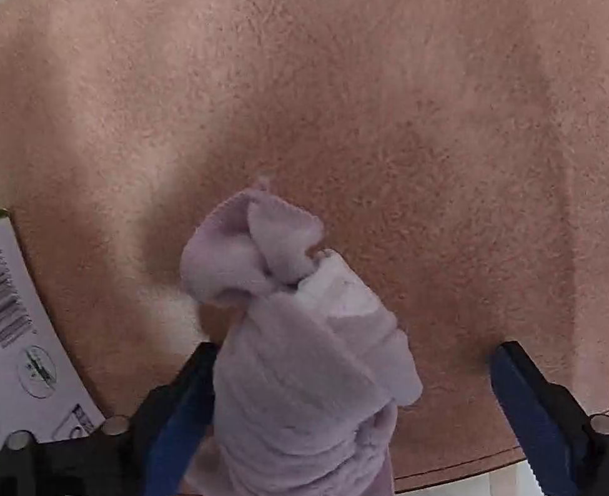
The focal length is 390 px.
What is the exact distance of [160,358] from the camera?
0.113 meters

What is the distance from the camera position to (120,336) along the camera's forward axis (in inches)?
4.45

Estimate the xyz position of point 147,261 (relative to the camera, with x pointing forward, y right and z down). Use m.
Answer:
(0.102, -0.044, 0.004)

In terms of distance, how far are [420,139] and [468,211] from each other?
0.021m

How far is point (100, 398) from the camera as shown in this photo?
4.99 inches

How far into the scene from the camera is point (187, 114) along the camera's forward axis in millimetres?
87

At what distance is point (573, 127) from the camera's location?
75mm

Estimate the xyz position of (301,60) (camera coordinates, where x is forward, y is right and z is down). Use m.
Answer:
(0.080, -0.002, -0.042)

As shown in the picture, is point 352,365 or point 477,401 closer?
point 352,365

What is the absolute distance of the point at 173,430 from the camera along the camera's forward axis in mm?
83

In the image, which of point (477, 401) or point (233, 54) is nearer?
point (233, 54)

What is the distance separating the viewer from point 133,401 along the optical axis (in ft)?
0.403

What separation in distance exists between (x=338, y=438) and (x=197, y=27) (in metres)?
0.107

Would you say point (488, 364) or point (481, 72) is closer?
point (481, 72)

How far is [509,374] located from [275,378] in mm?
63

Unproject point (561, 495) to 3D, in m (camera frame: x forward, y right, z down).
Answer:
(0.056, 0.053, 0.055)

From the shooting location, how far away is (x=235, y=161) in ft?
0.294

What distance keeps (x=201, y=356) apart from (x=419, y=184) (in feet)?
0.247

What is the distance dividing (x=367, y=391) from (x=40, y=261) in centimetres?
11.2

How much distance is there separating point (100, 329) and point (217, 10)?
102mm

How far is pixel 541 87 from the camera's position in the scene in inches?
2.87
